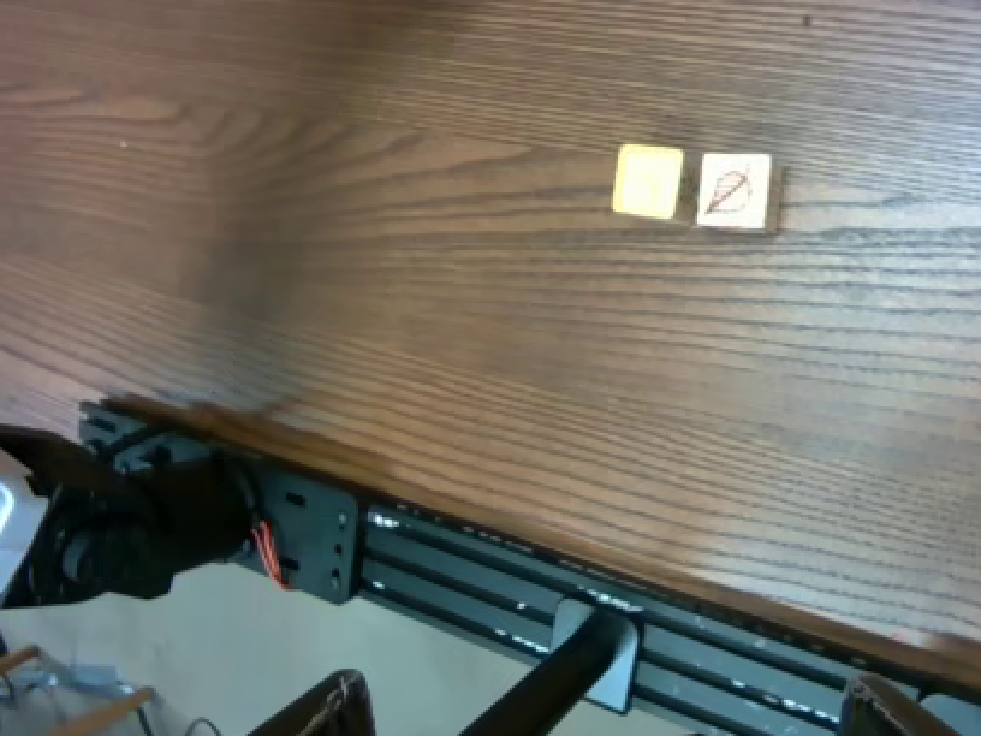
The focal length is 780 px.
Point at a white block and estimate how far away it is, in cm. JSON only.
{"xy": [739, 179], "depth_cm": 33.0}
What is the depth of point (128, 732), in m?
1.883
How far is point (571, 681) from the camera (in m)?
0.347
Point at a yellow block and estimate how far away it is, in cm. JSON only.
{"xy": [647, 181], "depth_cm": 34.6}
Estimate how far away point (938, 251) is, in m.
0.330
